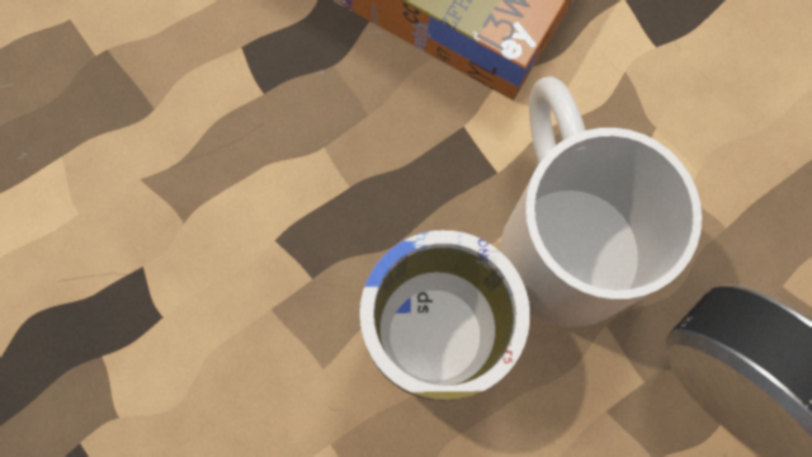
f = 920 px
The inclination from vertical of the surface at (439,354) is 90 deg.
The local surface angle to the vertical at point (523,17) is 90 deg.
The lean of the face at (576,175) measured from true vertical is 0 deg.
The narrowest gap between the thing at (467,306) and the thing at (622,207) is 1.0 cm.
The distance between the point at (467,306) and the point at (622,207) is 8.5 cm.
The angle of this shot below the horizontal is 77 deg.
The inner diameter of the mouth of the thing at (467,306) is 5.4 cm.
